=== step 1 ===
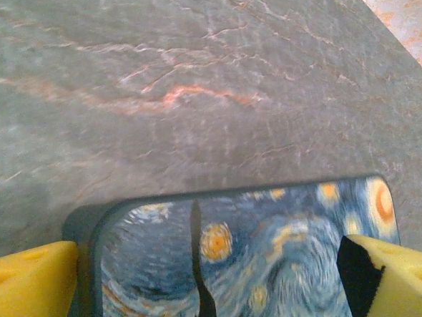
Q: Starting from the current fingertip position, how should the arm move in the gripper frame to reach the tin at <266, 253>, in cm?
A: 2.2 cm to the right, 1.2 cm down, 1.0 cm forward
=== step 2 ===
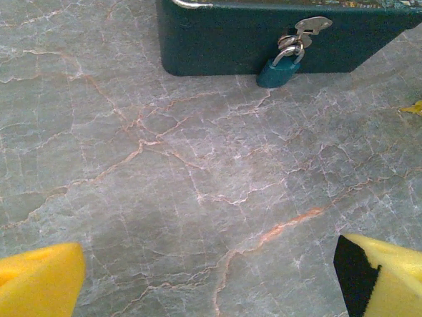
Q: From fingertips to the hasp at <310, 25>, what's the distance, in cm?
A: Around 14.1 cm
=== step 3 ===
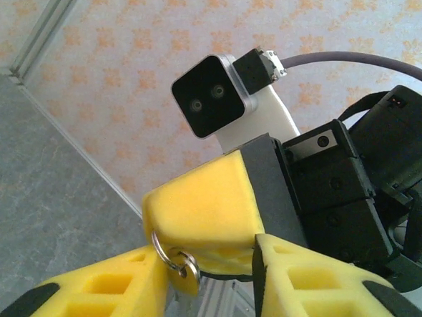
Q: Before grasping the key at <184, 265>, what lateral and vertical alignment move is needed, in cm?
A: 0.8 cm to the left, 0.4 cm down
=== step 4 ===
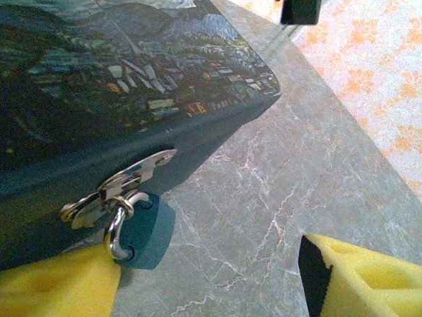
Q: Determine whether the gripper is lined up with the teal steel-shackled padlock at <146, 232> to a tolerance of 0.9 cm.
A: No
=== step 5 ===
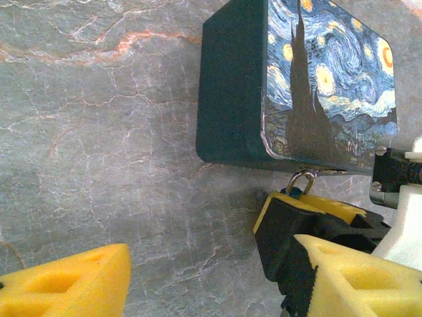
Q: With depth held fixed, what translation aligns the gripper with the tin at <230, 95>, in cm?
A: 1.4 cm to the right, 2.1 cm up
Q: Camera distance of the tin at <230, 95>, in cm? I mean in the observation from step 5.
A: Around 18.7 cm
